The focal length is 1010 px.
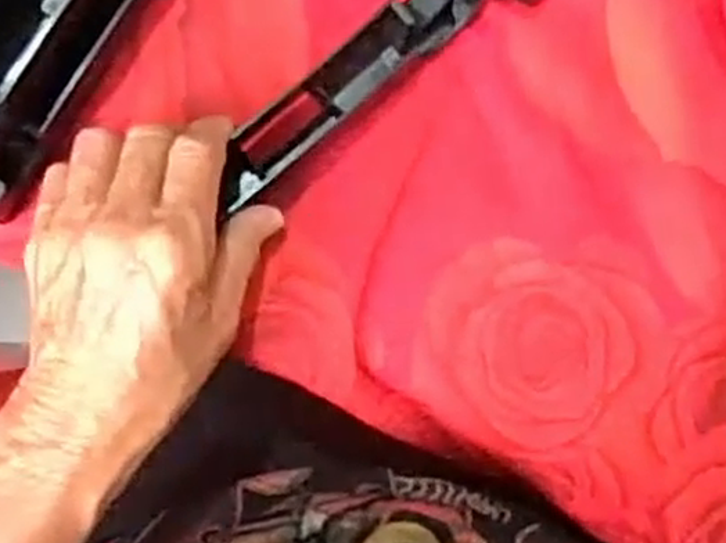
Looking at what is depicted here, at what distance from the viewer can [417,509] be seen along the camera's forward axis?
0.42 metres

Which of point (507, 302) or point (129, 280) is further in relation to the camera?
point (507, 302)

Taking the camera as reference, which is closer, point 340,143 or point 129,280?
point 129,280

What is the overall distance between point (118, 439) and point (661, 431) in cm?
22.8

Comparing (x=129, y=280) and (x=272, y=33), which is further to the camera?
(x=272, y=33)

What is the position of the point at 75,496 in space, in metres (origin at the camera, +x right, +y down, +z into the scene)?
(-0.095, 0.075, 0.333)

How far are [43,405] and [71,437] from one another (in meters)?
0.01

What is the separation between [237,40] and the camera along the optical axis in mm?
421

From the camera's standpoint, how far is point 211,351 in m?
0.36

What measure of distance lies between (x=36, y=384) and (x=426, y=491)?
0.20 m

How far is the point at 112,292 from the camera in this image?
13.01 inches

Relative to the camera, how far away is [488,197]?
426 mm

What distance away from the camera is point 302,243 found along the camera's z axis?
0.41 meters

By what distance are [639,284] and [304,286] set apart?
0.474ft

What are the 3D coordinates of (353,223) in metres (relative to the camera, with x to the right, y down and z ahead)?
(-0.004, -0.020, 0.415)

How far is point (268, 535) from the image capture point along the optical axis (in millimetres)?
410

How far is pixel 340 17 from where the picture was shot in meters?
0.42

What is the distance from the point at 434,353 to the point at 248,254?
0.309 ft

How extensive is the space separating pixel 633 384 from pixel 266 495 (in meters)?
0.17

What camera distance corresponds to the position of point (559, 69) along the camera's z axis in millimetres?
433

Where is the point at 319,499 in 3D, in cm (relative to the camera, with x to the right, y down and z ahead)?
(-1.8, 9.6, 42.0)
